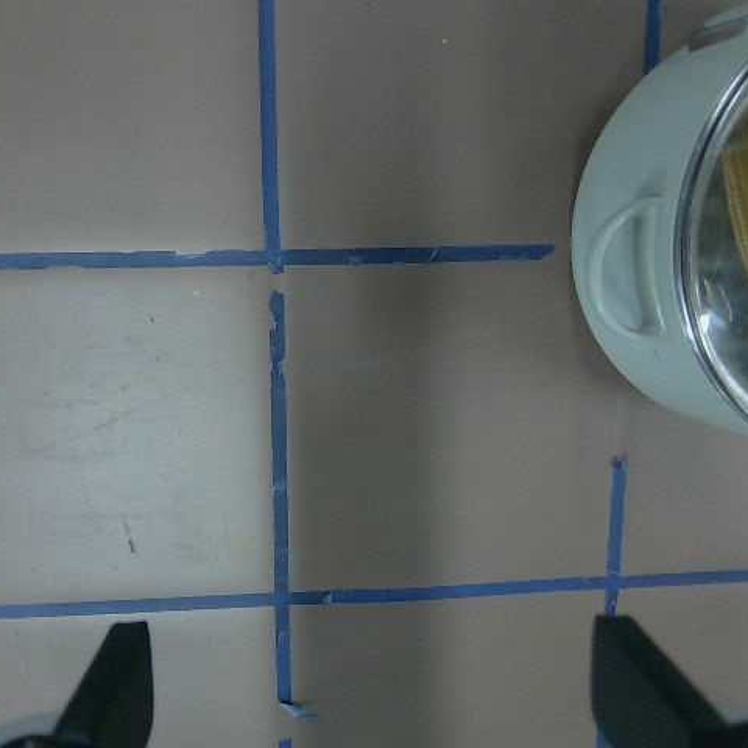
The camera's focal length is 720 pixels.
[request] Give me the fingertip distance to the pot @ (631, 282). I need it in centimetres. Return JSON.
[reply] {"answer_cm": 29.1}
